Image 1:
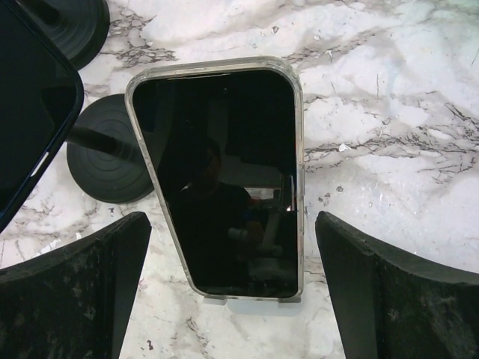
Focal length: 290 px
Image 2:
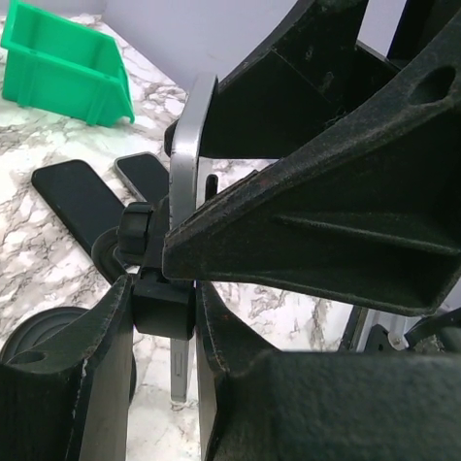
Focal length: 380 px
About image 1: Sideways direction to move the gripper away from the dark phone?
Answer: right
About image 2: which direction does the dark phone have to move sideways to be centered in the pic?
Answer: right
